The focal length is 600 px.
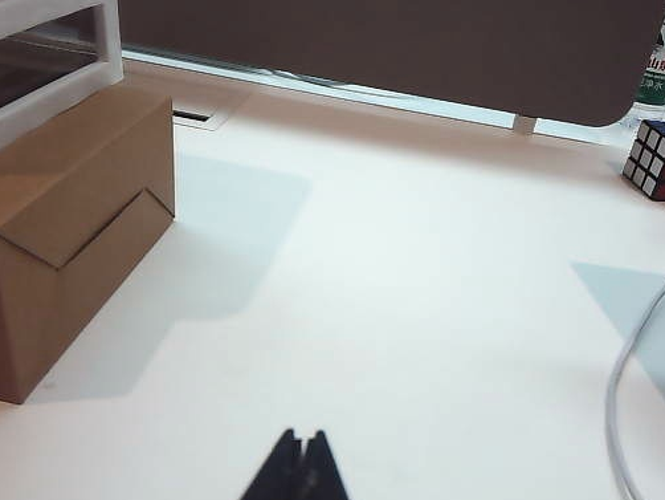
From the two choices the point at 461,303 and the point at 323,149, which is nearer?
the point at 461,303

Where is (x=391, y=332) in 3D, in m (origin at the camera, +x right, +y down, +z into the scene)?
(0.034, 0.047, 0.347)

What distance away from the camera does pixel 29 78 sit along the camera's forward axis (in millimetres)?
312

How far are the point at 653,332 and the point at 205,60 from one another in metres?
0.538

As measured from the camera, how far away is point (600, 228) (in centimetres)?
47.9

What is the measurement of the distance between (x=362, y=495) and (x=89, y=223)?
0.597ft

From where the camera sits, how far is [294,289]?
37.1 cm

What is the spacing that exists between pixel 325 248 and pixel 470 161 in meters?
0.220

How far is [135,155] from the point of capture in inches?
13.34

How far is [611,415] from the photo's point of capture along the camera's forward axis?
1.014ft

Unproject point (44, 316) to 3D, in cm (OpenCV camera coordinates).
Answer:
(-13.0, 3.0, 28.3)

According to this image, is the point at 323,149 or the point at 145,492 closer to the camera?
the point at 145,492

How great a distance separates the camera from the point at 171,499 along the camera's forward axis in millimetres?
249

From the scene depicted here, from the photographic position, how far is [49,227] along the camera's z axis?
0.893 feet

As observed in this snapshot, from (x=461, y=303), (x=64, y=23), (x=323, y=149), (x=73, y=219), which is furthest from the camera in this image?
(x=323, y=149)

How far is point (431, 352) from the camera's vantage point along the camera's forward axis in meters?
0.336

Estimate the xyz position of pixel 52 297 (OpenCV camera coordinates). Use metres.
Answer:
(-0.128, 0.022, 0.286)

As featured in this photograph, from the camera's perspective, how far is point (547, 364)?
1.111 ft

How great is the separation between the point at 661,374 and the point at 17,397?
33.2 centimetres

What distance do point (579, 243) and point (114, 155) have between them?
0.337m

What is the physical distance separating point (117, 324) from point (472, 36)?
0.445 m

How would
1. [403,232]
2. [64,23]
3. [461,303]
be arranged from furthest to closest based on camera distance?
1. [403,232]
2. [461,303]
3. [64,23]

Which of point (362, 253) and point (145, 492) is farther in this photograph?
point (362, 253)
